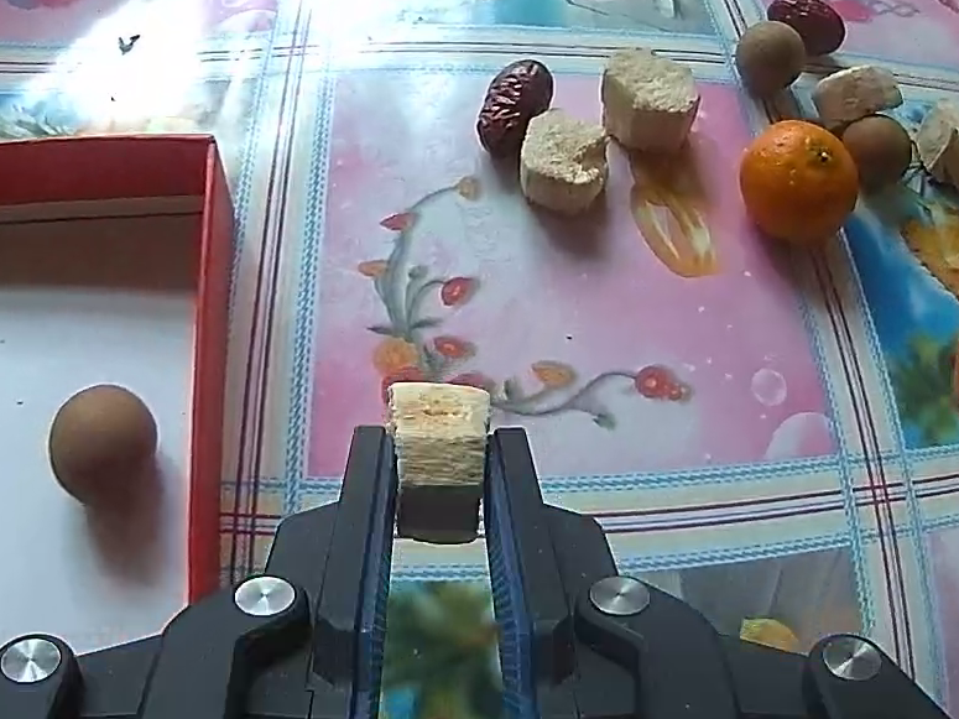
Someone meant to say 'the left one' of the pale cut chunk and the brown round fruit at (x=103, y=438), as the camera sees them, but said 'the right one' by mistake. Which did they intend, the pale cut chunk or the brown round fruit at (x=103, y=438)? the brown round fruit
To crop this photo so the pale cut chunk is cut out but the brown round fruit at (x=103, y=438) stays in, which side should be trimmed: right or left? right
Suppose the image is cut down the middle and the two halves trade places. Would the part of the red tray at (x=208, y=332) then sit in the right-hand half? yes
